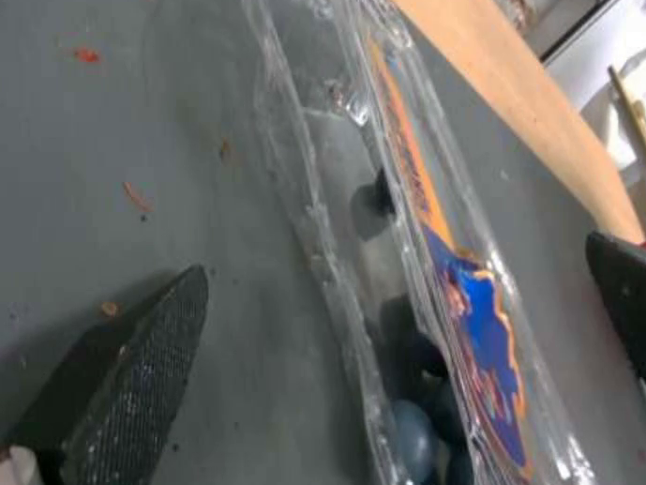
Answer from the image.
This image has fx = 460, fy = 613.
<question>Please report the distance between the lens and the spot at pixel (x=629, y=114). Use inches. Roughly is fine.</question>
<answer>Approx. 52 inches.</answer>
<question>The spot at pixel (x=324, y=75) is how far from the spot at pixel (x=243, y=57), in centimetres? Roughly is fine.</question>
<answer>Approx. 5 centimetres.</answer>
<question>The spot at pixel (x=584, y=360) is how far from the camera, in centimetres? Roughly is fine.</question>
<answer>Approx. 30 centimetres.</answer>
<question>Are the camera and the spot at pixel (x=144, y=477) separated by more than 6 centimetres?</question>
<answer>Yes.</answer>
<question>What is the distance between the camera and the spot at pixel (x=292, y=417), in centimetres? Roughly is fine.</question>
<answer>Approx. 13 centimetres.</answer>
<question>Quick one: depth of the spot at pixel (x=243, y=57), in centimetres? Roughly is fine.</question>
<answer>Approx. 18 centimetres.</answer>
